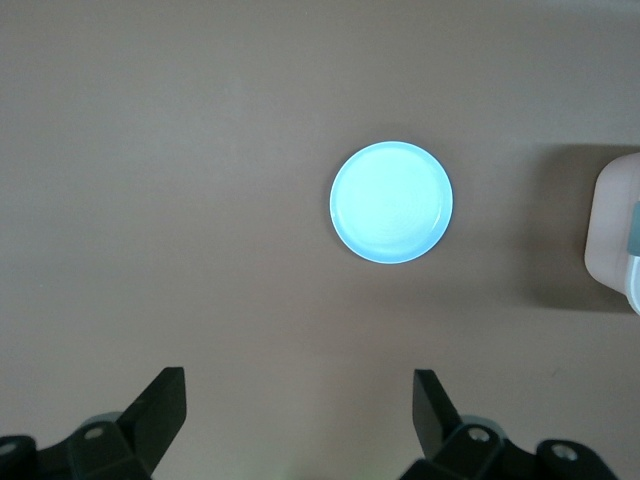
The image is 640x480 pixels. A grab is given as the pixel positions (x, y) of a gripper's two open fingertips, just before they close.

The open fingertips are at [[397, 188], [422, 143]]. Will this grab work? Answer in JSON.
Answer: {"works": true}

